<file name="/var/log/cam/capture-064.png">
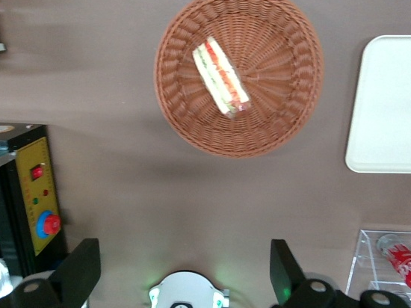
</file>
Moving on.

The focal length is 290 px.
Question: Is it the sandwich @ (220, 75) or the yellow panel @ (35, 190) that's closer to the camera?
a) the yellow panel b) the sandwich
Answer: b

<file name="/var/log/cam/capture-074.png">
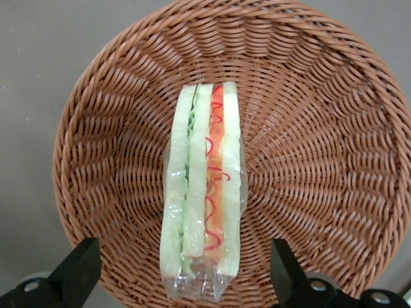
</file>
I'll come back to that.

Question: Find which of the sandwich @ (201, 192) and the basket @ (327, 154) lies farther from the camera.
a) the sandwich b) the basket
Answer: b

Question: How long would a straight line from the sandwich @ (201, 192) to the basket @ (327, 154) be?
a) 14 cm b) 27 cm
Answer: a

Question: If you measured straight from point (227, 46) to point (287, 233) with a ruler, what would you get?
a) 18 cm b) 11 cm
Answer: a

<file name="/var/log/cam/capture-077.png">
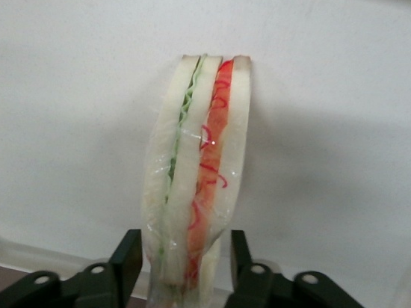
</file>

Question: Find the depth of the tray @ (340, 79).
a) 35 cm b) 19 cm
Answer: b

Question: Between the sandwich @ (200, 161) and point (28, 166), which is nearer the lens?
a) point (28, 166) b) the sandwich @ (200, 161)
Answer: b

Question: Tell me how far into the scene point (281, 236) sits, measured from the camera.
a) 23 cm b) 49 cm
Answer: a

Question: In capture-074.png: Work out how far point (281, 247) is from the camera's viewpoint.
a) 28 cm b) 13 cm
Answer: b

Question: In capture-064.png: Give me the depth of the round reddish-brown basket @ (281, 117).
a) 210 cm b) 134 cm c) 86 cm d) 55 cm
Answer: d

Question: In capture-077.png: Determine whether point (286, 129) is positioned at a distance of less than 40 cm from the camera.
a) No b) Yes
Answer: b

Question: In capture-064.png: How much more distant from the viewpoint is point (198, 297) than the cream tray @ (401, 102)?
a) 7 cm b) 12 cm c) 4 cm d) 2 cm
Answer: b

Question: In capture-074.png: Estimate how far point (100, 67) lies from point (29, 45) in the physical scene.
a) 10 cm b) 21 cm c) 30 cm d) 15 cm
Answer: a

